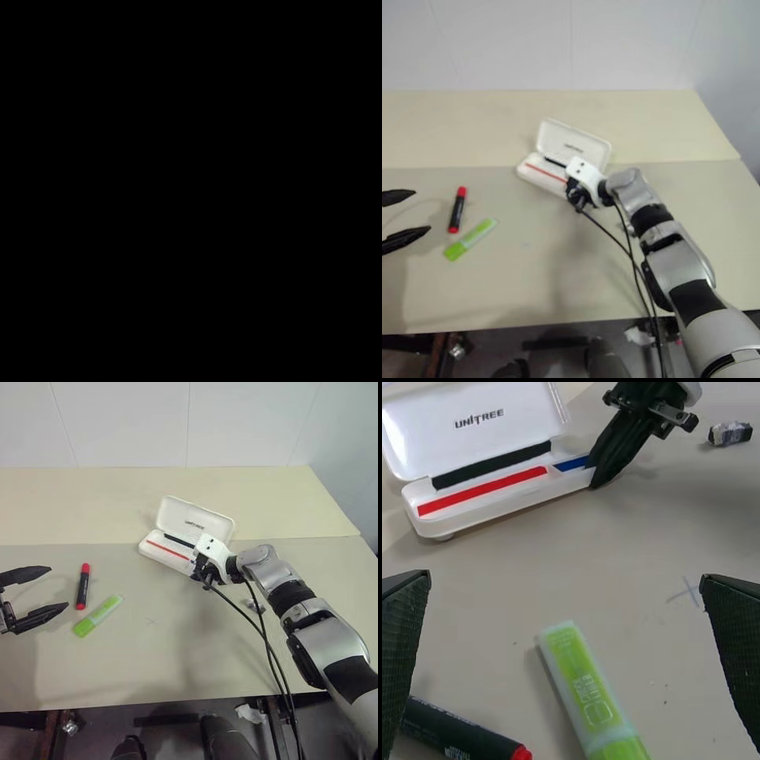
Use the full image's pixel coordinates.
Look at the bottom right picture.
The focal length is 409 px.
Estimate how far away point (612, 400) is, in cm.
34.9
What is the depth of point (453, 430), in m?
0.395
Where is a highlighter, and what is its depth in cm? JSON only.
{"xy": [596, 725], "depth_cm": 18.1}
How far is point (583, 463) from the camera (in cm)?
39.5
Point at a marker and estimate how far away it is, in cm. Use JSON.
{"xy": [463, 744], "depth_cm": 18.3}
